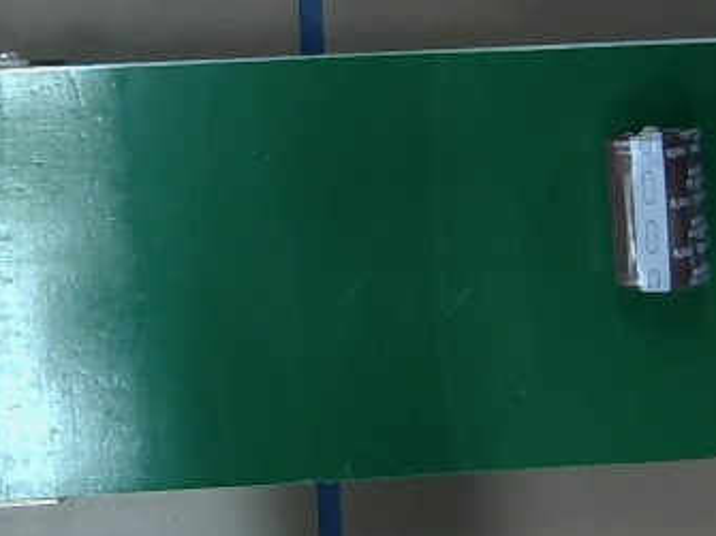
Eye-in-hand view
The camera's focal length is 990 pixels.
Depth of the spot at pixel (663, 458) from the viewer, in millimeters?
About 374 mm.
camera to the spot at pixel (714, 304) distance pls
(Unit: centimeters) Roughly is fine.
Around 37 cm.
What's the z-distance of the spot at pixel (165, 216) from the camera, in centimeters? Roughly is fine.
About 34 cm from the camera.
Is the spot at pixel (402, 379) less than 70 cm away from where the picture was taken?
Yes.
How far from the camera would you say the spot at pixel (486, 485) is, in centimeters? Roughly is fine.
Maybe 44 cm.
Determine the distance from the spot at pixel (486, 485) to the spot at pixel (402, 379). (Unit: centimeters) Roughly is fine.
Roughly 11 cm in a straight line.
